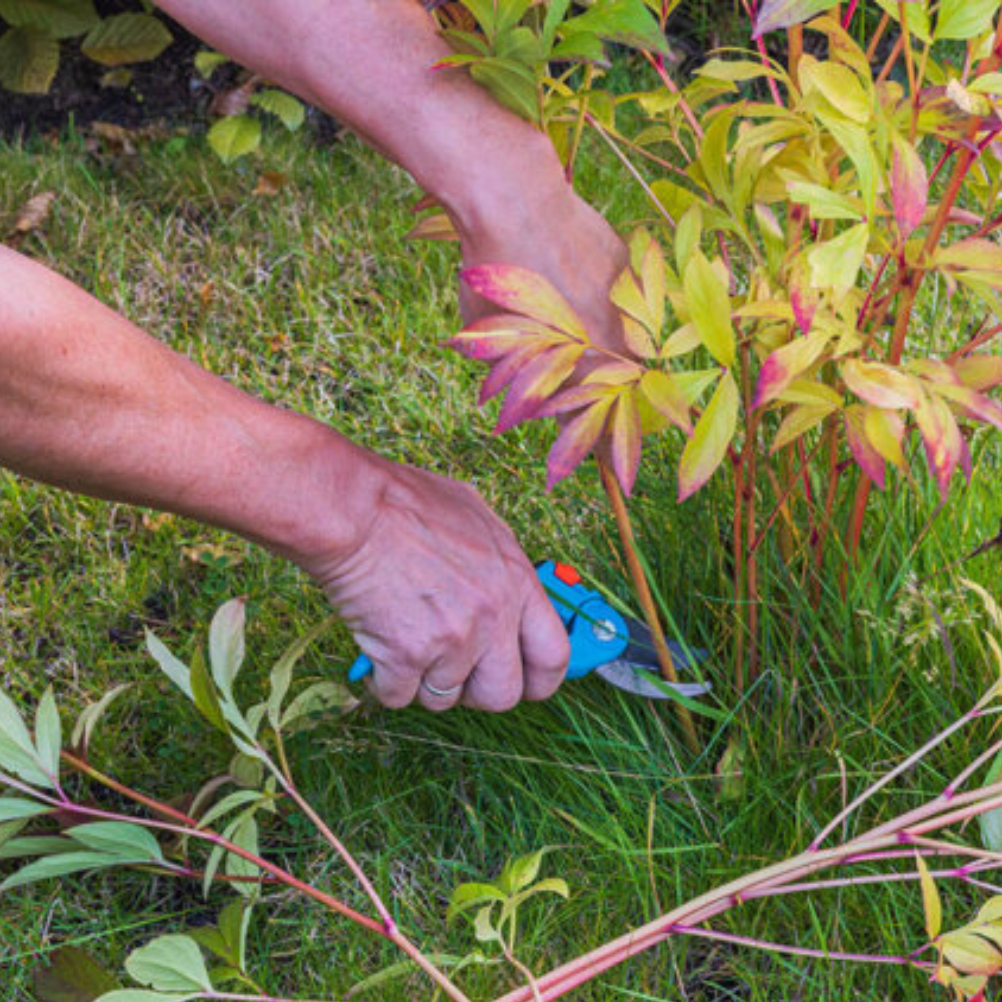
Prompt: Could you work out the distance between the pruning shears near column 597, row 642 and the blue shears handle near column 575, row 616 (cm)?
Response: I get 1.9 centimeters.

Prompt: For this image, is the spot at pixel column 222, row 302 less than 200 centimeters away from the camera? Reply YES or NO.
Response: YES

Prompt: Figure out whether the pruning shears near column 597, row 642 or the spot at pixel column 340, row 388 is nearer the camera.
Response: The pruning shears near column 597, row 642, I think.

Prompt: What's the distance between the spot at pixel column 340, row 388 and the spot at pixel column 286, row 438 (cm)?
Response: Close to 52.7 centimeters.

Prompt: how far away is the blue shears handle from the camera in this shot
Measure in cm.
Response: 110.6 centimeters.

